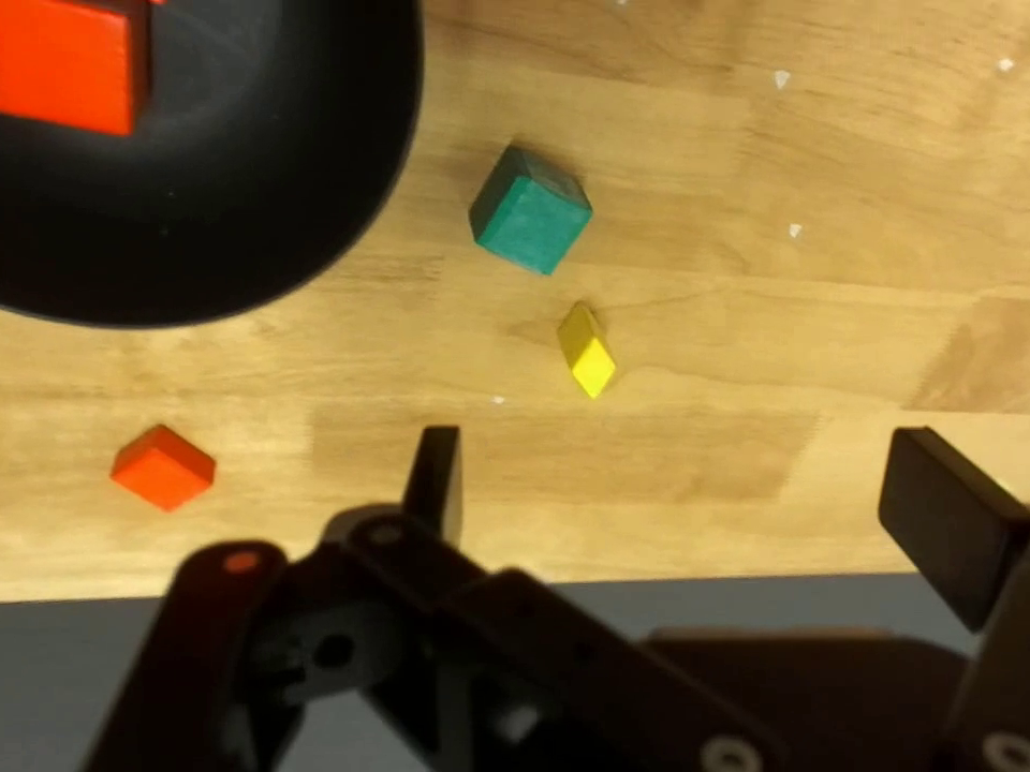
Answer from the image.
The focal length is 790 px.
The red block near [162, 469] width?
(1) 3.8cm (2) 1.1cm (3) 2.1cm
1
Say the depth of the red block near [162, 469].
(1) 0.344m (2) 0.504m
1
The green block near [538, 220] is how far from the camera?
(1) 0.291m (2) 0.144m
1
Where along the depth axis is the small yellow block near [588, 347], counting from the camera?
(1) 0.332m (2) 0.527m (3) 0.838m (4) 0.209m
1
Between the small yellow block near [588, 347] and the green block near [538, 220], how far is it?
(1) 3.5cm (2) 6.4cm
2
